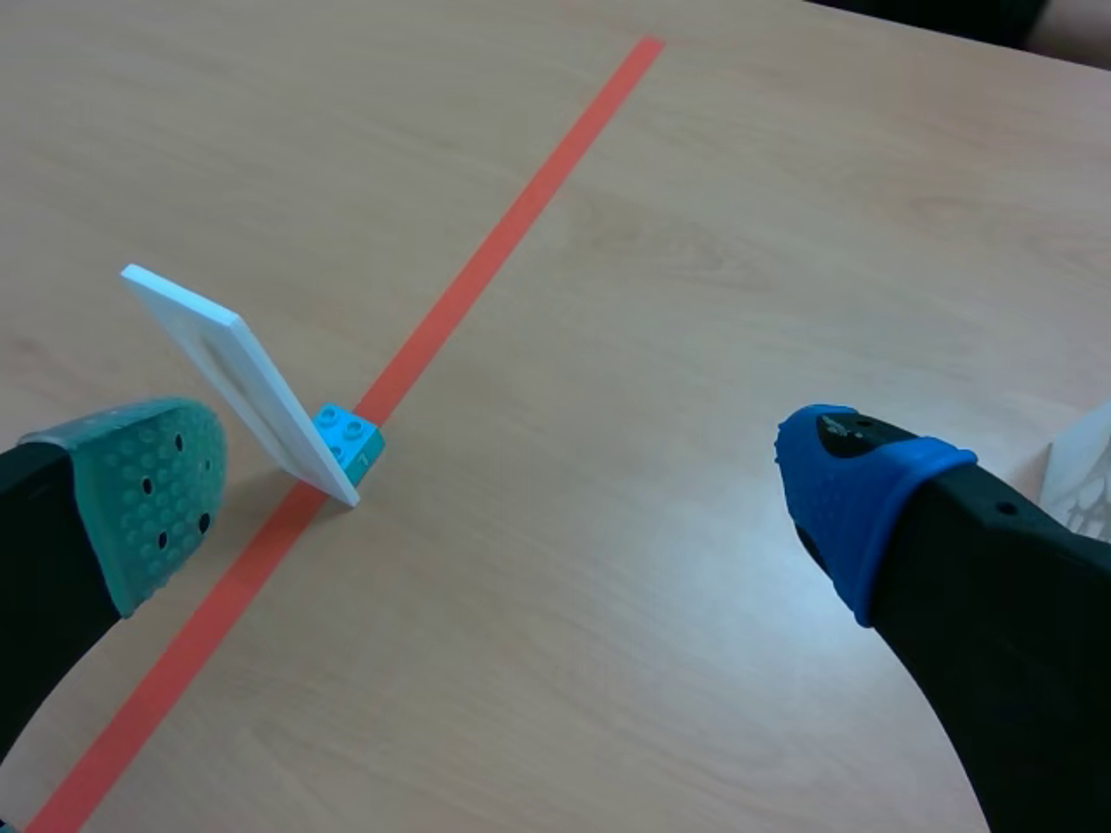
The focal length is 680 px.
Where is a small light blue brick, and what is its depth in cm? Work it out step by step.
Location: (349, 434)
Endpoints: (319, 410), (372, 463)
Size in pixels = √((372 − 319)² + (463 − 410)²) = 75 px
Physical size ≈ 3.9 cm
Depth = focal length × physical size / size in pixels = 680 × 3.9 / 75 = 35.4 cm
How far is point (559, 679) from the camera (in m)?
0.303
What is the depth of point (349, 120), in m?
0.497
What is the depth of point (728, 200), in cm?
44.5
